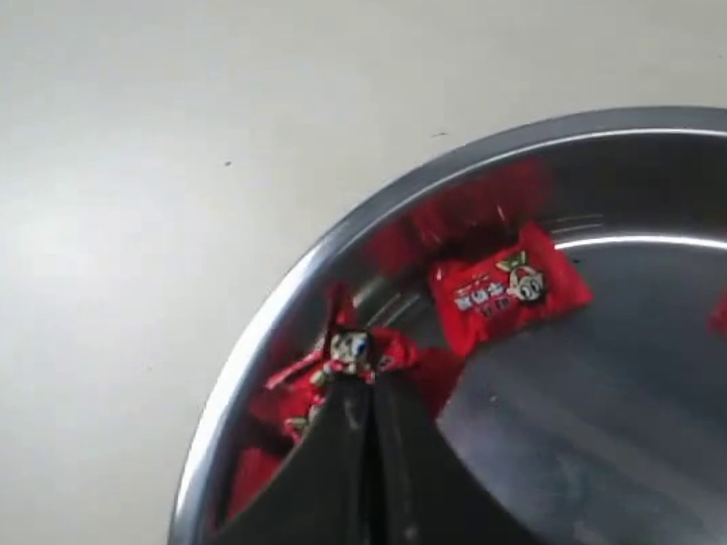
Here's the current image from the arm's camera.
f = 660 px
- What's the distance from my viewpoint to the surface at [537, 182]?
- About 0.188 m from the camera.
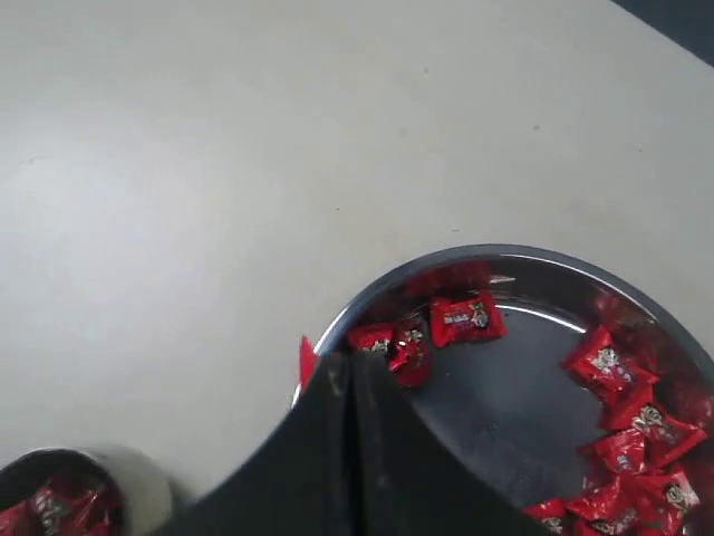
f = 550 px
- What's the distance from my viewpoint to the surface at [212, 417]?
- About 0.305 m from the camera.
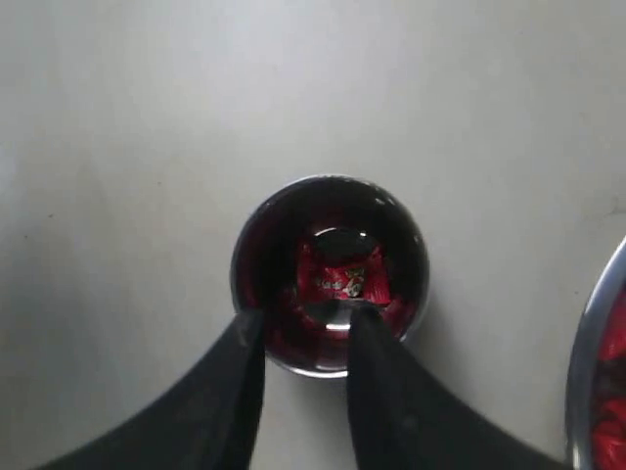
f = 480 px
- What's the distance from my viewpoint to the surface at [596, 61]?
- About 0.237 m from the camera.
